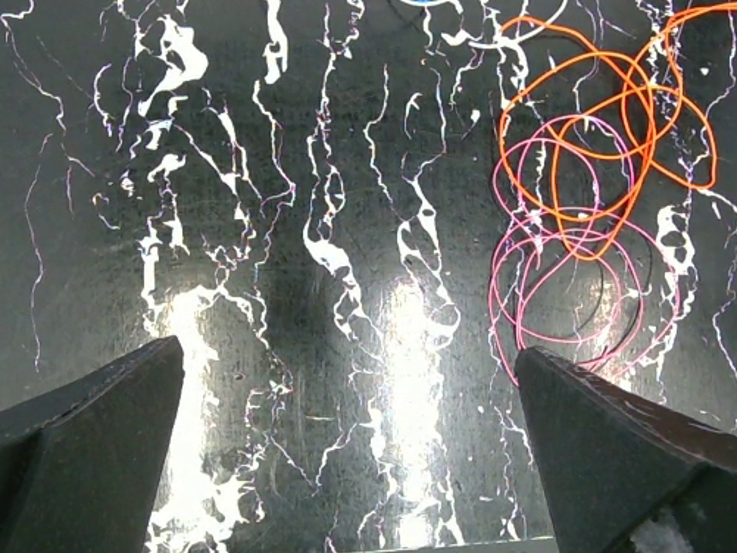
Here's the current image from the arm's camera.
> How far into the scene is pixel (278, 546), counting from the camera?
32.6 centimetres
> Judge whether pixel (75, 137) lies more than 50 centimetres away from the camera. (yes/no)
No
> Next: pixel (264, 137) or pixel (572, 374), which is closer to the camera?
Pixel (572, 374)
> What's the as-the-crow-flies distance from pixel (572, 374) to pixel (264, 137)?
25.3 centimetres
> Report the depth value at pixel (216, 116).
32.5 centimetres
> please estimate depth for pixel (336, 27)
33.5 centimetres
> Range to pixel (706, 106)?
36.6 centimetres
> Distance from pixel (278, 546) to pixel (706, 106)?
37.7 centimetres
